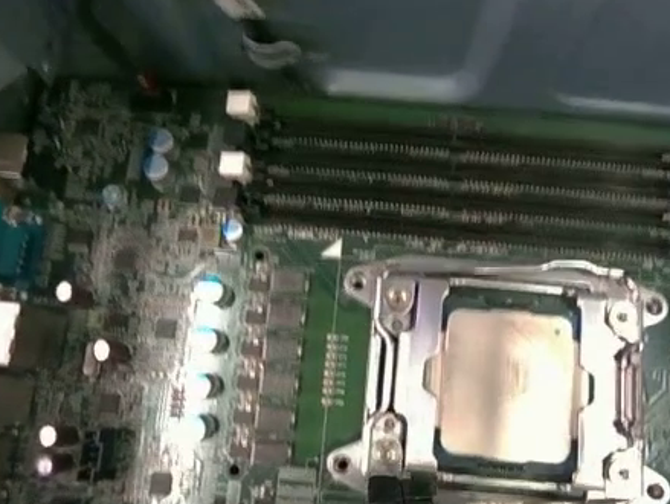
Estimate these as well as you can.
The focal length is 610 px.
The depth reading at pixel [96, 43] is 17.4 cm.
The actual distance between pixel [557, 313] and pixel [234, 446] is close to 10.6 cm.
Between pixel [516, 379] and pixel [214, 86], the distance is 13.7 cm.
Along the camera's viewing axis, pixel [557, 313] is 18.2 cm out.
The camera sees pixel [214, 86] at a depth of 20.9 cm.
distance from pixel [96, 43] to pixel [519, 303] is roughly 14.5 cm
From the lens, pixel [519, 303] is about 18.5 cm away.
